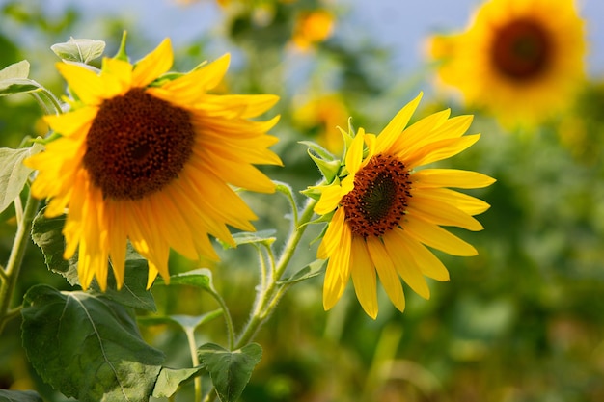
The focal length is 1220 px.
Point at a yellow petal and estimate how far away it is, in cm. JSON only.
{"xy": [117, 240], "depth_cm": 67.4}
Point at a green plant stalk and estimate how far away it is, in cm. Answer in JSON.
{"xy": [274, 285], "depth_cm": 70.9}
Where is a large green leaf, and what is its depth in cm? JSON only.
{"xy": [69, 267], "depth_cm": 66.9}
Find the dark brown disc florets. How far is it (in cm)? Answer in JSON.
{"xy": [137, 145], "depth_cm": 69.7}
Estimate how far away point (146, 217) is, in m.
0.699
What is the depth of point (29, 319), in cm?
68.5
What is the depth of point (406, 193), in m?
0.751
